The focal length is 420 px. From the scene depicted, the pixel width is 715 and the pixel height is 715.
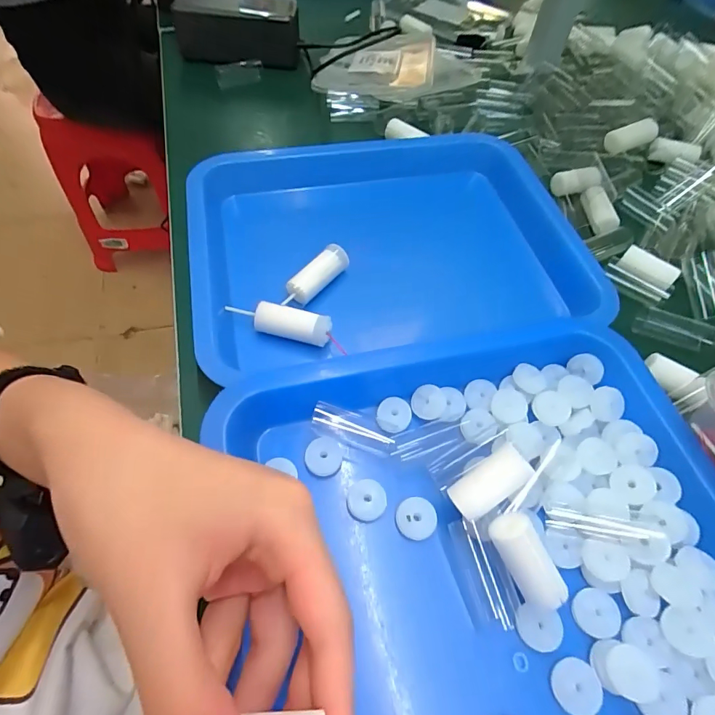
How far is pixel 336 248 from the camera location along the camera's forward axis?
11.98 inches

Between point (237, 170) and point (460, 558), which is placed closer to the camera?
point (460, 558)

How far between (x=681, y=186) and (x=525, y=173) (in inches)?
5.51

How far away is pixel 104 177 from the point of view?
1327mm

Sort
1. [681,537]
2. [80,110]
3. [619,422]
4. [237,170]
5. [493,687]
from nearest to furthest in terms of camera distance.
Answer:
1. [493,687]
2. [681,537]
3. [619,422]
4. [237,170]
5. [80,110]

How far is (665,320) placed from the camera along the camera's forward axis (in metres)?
0.308

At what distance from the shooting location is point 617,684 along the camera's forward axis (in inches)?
7.38

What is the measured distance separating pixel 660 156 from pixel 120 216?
1499 mm

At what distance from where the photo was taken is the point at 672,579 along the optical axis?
8.16 inches

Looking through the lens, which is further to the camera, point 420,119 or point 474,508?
point 420,119

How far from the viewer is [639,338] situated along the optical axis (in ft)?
1.017

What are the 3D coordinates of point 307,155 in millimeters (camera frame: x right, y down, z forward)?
(-42, -171, 356)

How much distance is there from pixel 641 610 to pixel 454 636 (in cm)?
9.2

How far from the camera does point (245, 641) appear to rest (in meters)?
0.154

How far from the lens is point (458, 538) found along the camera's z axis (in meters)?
0.220

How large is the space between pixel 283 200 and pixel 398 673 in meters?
0.350

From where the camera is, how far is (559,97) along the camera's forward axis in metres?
0.483

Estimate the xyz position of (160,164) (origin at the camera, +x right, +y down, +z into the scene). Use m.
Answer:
(-0.446, -0.436, 0.951)

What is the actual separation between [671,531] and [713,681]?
63 millimetres

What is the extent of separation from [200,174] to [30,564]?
0.277 m

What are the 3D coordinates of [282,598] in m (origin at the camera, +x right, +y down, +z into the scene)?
(-0.028, 0.089, 0.156)

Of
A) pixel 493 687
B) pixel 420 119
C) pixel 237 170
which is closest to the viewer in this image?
pixel 493 687

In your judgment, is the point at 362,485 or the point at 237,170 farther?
the point at 237,170
